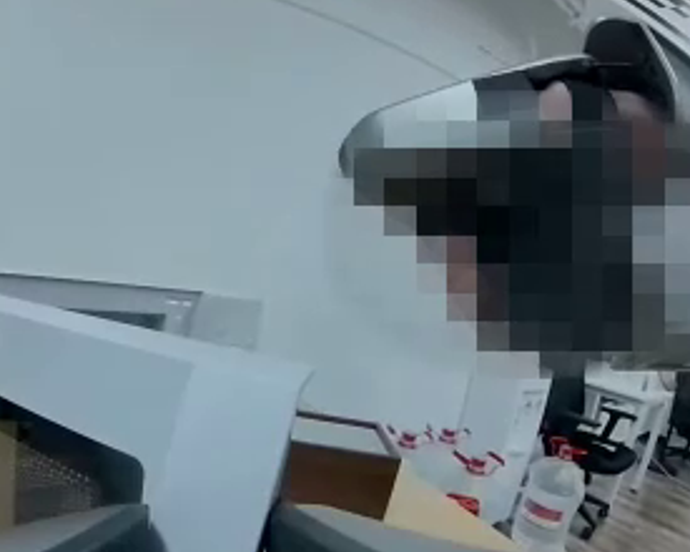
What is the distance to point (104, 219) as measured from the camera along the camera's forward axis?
1063mm

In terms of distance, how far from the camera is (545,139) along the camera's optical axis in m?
0.135

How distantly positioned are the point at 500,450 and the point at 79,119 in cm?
229.5

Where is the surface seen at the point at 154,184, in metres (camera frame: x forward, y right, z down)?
(1.157, -0.618, -0.326)

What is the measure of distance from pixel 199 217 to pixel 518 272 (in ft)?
4.084

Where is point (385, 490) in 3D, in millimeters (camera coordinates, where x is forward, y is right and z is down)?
(468, 66, 275)

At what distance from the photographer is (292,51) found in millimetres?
1449

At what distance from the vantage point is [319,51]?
1.521 m

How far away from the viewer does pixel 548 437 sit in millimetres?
2061

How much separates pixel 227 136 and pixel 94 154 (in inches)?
18.67

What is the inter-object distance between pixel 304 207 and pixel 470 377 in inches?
51.11

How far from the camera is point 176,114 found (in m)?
1.195

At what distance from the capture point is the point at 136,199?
1.124m

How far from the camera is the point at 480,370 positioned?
2064mm

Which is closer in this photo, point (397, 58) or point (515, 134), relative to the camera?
point (515, 134)

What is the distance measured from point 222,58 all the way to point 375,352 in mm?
1338

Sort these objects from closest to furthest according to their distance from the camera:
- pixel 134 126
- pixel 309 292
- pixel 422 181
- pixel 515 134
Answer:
1. pixel 515 134
2. pixel 422 181
3. pixel 134 126
4. pixel 309 292

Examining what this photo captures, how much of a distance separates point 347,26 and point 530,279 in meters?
1.820

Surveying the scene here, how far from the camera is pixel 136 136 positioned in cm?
111.9

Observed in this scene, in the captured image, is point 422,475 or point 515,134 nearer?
point 515,134

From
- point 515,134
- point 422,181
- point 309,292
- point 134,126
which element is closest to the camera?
point 515,134

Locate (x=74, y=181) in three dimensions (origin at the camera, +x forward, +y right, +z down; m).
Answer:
(1.004, -0.841, -0.333)

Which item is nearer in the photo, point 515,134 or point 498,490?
point 515,134
